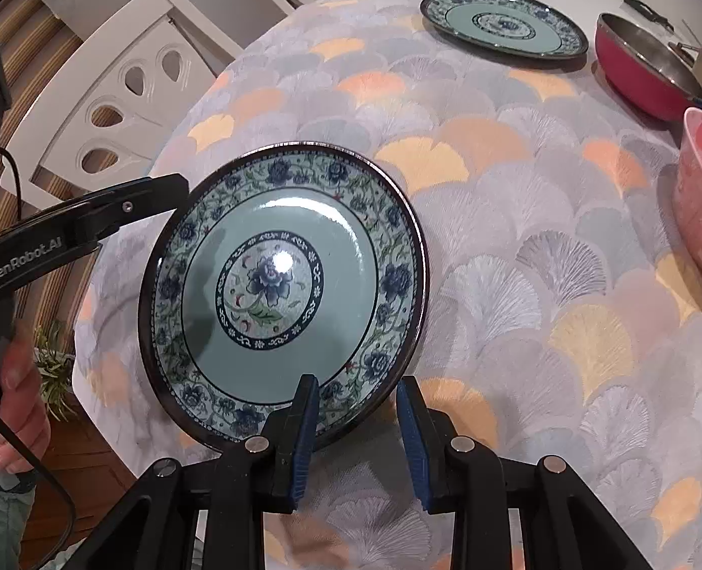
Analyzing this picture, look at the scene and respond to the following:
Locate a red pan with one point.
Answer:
(645,75)

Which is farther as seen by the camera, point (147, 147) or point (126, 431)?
point (147, 147)

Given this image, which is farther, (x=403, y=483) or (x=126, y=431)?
(x=126, y=431)

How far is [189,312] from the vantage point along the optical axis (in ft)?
0.557

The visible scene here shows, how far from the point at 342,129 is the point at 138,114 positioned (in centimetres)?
32.8

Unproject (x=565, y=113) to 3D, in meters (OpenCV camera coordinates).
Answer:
(0.157, -0.131, 0.163)

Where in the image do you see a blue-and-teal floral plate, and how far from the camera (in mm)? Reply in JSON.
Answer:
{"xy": [298, 271], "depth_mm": 159}

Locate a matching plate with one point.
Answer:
(502, 22)

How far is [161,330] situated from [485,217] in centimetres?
20.0

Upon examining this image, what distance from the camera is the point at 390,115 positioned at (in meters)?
0.191

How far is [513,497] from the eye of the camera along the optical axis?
5.8cm

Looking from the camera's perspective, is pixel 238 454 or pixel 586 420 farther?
pixel 586 420

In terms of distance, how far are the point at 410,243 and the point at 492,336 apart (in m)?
0.059

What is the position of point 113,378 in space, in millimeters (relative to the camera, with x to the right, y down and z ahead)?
(-189, 70, 185)

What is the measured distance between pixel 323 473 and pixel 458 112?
9.21 inches

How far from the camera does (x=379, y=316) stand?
0.135 m

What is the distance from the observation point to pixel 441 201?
0.534 feet

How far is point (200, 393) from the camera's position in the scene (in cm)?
14.7

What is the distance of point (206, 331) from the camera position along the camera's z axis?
0.163m

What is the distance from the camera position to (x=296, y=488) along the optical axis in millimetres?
65
